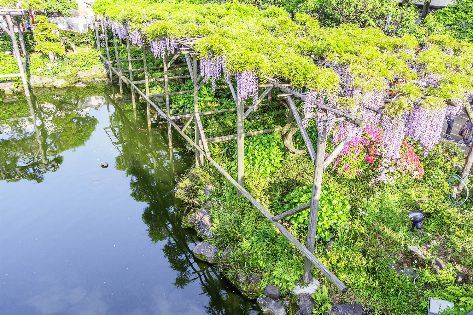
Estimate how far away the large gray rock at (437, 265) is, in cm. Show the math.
Edges: (430, 259), (439, 273)
Physical size ≈ 24.9 cm
Size in pixels = √((439 − 430)² + (273 − 259)²) = 17 px
Focal length ≈ 290 px
Depth = focal length × physical size ÷ size in pixels = 290 × 24.9 ÷ 17 = 424.8 cm
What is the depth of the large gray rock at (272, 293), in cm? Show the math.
Edges: (264, 289), (280, 295)
Physical size ≈ 27.5 cm
Size in pixels = √((280 − 264)² + (295 − 289)²) = 17 px
Depth = focal length × physical size ÷ size in pixels = 290 × 27.5 ÷ 17 = 469.1 cm
